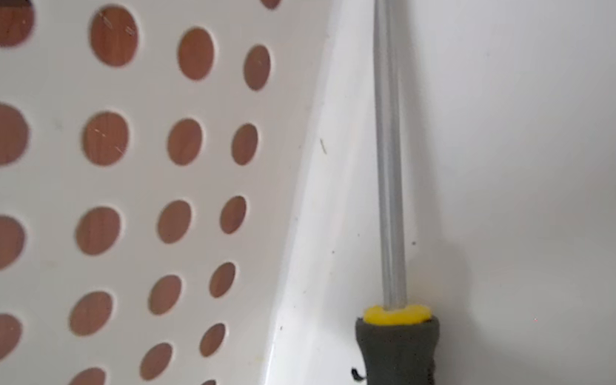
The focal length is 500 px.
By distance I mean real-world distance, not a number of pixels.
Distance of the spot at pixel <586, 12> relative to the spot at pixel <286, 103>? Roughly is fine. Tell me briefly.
~6 cm
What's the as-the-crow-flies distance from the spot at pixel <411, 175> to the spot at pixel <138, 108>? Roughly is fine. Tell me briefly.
Somewhere around 5 cm.
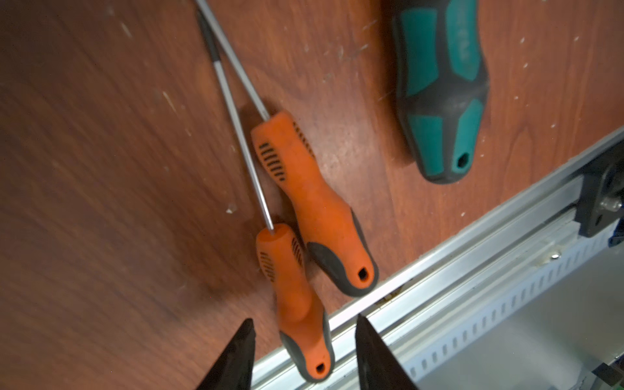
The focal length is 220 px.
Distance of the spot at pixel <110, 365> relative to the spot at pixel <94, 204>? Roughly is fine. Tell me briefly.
~8 cm
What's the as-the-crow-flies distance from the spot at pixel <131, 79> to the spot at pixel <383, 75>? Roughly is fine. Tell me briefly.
Somewhere around 9 cm.
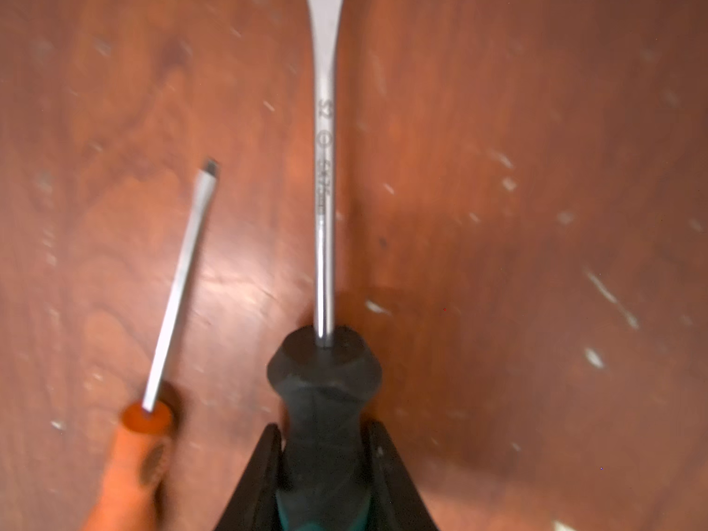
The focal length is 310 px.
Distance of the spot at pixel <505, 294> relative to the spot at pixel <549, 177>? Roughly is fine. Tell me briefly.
~3 cm
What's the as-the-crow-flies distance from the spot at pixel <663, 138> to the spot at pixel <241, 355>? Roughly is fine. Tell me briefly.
Somewhere around 11 cm.
